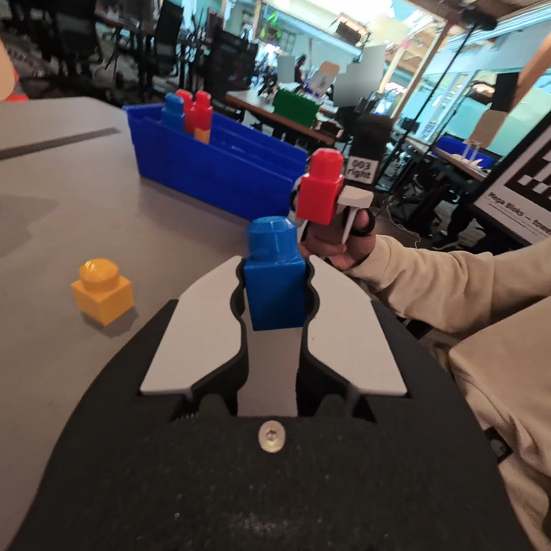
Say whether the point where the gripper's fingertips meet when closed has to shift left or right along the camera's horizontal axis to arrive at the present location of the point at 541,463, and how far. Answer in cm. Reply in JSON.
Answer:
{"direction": "right", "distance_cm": 31.0}

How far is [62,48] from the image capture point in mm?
1906

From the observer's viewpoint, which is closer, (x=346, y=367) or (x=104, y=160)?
(x=346, y=367)

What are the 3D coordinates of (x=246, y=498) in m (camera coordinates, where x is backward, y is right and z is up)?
(-0.041, -0.005, -0.039)

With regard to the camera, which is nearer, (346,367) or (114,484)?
(114,484)

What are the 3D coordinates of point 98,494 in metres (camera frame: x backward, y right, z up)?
(-0.041, -0.032, -0.039)

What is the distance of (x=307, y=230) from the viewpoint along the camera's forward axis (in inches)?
12.30

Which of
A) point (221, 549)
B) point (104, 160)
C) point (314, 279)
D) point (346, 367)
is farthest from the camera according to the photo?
point (104, 160)

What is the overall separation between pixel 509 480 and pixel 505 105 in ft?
8.211

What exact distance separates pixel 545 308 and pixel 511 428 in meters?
0.168

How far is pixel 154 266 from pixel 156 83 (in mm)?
5080

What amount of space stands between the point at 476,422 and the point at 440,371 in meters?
0.013

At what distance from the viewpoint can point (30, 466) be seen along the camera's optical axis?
0.145 m

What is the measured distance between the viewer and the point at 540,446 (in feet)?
0.898

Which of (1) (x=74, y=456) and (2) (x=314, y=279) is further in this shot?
(2) (x=314, y=279)

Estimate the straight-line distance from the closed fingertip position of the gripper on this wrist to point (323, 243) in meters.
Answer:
0.176

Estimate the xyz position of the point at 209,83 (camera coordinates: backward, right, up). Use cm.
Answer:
(-228.3, -64.8, 189.2)

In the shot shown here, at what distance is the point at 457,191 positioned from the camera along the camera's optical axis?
2.659 metres

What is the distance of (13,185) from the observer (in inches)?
12.09

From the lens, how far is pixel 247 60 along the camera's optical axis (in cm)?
226.3

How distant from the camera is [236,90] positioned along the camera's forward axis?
2.362 m

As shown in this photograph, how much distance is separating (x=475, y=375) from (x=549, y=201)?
47.0 cm

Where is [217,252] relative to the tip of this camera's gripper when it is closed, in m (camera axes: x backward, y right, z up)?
(-0.200, -0.084, 0.025)

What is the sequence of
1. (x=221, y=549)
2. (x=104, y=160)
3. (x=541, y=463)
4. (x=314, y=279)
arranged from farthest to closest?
(x=104, y=160), (x=541, y=463), (x=314, y=279), (x=221, y=549)

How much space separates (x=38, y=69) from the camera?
7.813 ft

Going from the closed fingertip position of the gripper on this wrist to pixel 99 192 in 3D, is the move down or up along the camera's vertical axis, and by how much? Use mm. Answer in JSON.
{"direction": "up", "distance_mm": 117}

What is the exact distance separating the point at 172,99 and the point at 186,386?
1.450 ft
